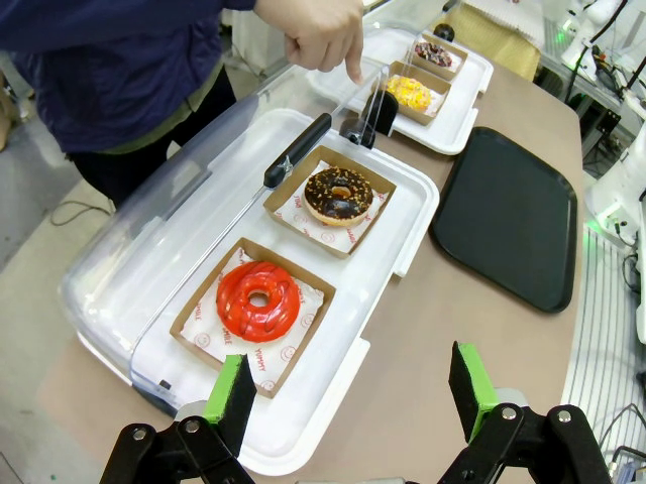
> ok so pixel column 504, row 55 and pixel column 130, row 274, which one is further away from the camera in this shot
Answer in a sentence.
Pixel column 504, row 55 is further away.
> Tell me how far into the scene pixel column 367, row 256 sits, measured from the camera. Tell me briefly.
47.3 centimetres or so.
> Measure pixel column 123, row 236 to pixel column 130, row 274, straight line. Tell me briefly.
Roughly 9.6 centimetres.
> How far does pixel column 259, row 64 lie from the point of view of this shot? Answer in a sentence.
I'd say 216.3 centimetres.
